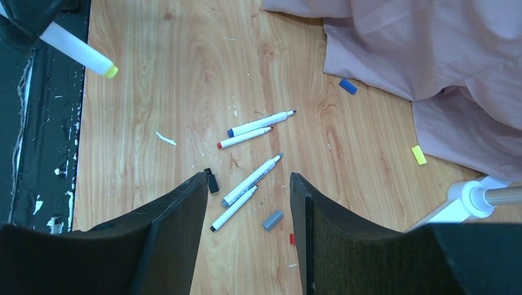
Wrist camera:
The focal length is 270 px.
side offset from the gripper to the cloth located at (x=432, y=50) = Right by 23 cm
the yellow cap located at (x=111, y=72) forward separation from the gripper tips along the gripper's axis = 7 cm
the grey cap located at (x=274, y=218) depth along approach from the gripper tips = 7 cm
tool tip to the cloth located at (x=432, y=50) along axis = 24 cm
the grey cap located at (x=274, y=218) L-R distance from jaws = Right by 3 cm
side offset from the gripper to the yellow cap located at (x=111, y=72) = Left by 10 cm
